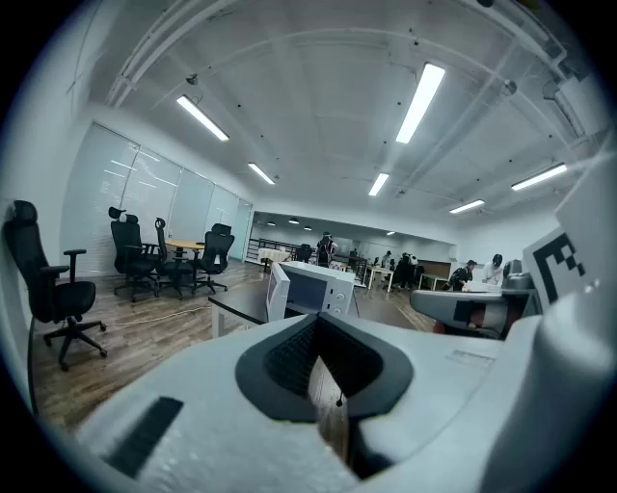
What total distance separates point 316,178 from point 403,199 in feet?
10.785

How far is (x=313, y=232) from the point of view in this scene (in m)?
6.219

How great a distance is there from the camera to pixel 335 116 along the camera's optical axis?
2.299 m

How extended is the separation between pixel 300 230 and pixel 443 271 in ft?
21.089

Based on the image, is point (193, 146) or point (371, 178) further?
point (371, 178)

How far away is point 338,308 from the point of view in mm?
648

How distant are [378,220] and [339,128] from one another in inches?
131.08

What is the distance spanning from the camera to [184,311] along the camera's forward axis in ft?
4.915

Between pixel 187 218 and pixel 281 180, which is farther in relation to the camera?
pixel 281 180

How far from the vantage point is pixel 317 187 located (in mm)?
5225

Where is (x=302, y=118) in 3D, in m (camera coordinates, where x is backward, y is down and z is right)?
(-2.477, -2.634, -0.210)

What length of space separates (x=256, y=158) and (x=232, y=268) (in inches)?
138.78

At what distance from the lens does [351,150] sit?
3.241 meters

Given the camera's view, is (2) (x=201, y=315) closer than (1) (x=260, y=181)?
Yes

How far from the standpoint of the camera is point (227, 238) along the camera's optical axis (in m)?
2.271

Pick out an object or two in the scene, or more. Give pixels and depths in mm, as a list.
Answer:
- microwave (323,290): 725 mm

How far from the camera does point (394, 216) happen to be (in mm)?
4811

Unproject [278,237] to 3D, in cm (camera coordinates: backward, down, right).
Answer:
(-643.3, -34.3, -153.2)
